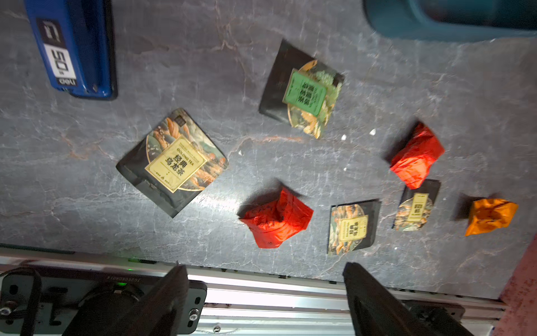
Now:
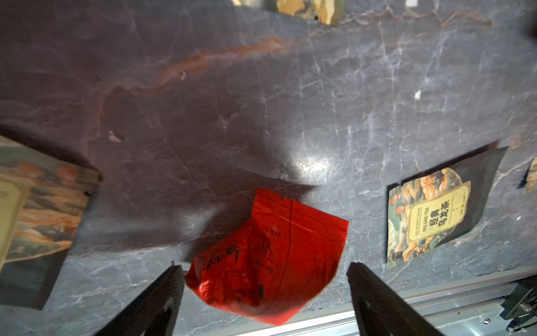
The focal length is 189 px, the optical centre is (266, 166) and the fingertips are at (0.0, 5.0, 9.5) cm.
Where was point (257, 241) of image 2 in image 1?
[282, 201]
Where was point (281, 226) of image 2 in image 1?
[290, 201]
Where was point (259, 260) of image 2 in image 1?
[281, 210]
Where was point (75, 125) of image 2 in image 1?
[230, 145]
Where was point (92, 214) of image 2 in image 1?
[217, 179]
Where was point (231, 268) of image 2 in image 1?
[269, 212]
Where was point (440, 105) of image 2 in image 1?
[353, 175]
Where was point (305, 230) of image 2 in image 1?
[297, 208]
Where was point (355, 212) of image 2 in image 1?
[316, 214]
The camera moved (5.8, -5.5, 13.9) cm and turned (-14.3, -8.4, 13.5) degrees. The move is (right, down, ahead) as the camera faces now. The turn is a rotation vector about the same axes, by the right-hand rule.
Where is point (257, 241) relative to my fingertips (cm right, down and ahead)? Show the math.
Match in image 1: (282, 201)
Lens distortion: small
Without the rotation = (282, 201) rotated by (14.3, 8.4, -13.5) degrees = (312, 146)
Shift in y = 146 - 241 = -95 px
Pixels from centre = 146 - 166 = -20 px
Depth = (focal length · move down - pixels from centre · move ahead) / shift = (189 · (-5.5) - (-20) · 13.9) / (-95) = (-1039.5 - (-278)) / (-95) = -761.5 / (-95) = 8.0 cm
Right of the camera ≈ -0.4 cm
Down from the camera ≈ 3.0 cm
From the fingertips = (right, down, depth) - fingertips = (-0.4, 3.0, 8.0) - (0.0, 5.0, 9.5) = (-0.4, -2.0, -1.5) cm
Is that point where the fingertips would close? no
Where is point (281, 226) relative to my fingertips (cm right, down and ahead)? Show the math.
Match in image 1: (290, 201)
Lens distortion: small
Without the rotation = (290, 201) rotated by (14.3, 8.4, -13.5) degrees = (321, 144)
Shift in y = 144 - 226 = -82 px
Pixels from centre = 144 - 166 = -22 px
Depth = (focal length · move down - pixels from centre · move ahead) / shift = (189 · (-5.5) - (-22) · 13.9) / (-82) = (-1039.5 - (-305.8)) / (-82) = -733.7 / (-82) = 8.9 cm
Right of the camera ≈ 0.7 cm
Down from the camera ≈ 2.6 cm
From the fingertips = (right, down, depth) - fingertips = (0.7, 2.6, 8.9) - (0.0, 5.0, 9.5) = (0.7, -2.4, -0.6) cm
Is that point where the fingertips would close? no
